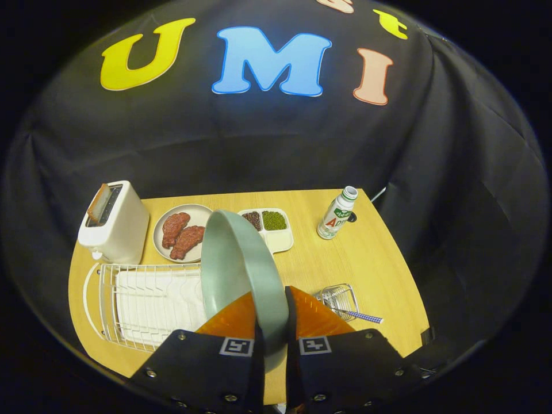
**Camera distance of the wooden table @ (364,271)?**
18.5 inches

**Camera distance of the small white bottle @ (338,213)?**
17.5 inches

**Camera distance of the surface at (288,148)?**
24.2 inches

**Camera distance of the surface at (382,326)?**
13.5 inches

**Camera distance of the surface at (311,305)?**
3.9 inches

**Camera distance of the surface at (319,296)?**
15.1 inches

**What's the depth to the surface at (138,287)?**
12.9 inches

